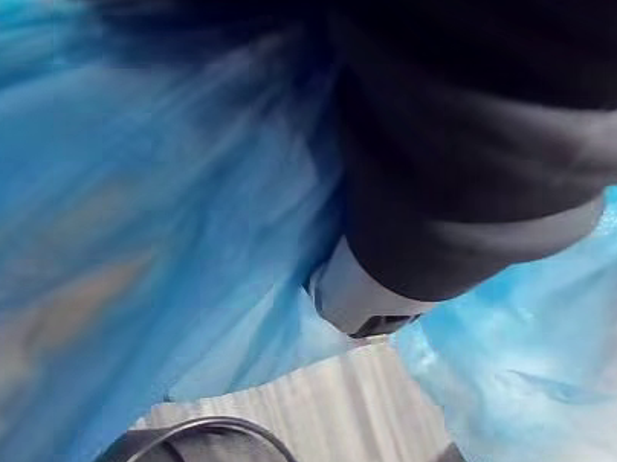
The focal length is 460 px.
Prompt: What depth does the camera see the point at (x=19, y=365) at? A rough figure will do.
Response: about 4 inches

Prompt: depth check: the point at (x=113, y=259) vs the point at (x=396, y=256), which is farther
Response: the point at (x=113, y=259)

Prompt: how far away is the point at (x=115, y=223) from the camera in this shot
A rough figure will do.
Response: about 4 inches

